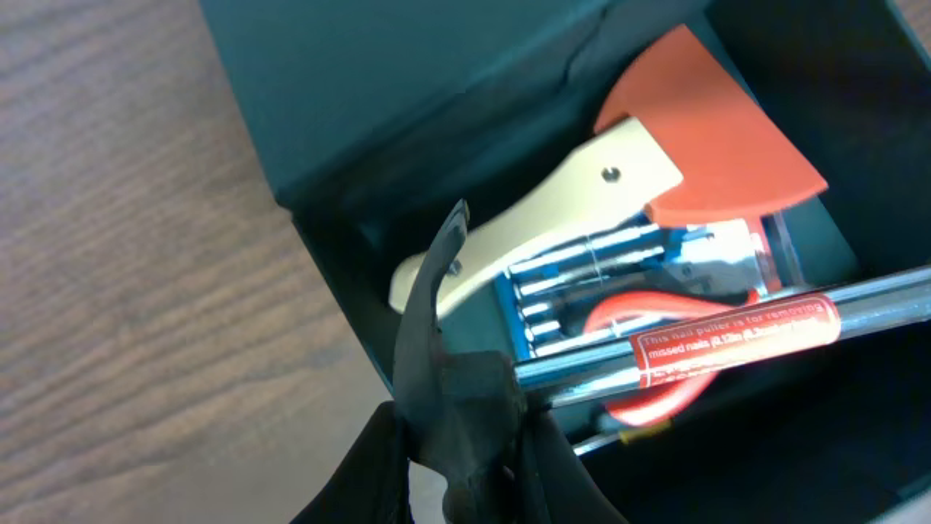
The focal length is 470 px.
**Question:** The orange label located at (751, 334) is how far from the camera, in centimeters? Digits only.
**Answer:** 8.7

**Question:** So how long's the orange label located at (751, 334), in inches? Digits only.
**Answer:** 1.5

